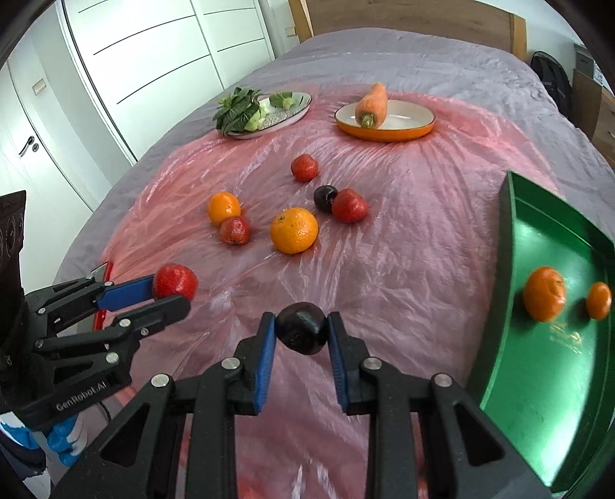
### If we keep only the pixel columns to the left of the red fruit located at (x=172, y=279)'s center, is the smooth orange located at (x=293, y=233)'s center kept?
no

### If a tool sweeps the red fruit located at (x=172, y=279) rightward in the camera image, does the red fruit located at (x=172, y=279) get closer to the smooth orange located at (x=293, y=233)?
yes

